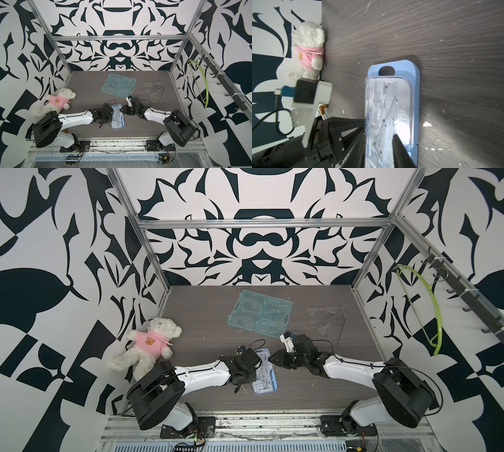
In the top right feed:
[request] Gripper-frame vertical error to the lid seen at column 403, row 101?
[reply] 1.3 centimetres up
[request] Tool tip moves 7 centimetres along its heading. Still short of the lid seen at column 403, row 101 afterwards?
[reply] no
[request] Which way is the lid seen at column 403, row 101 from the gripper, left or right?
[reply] right
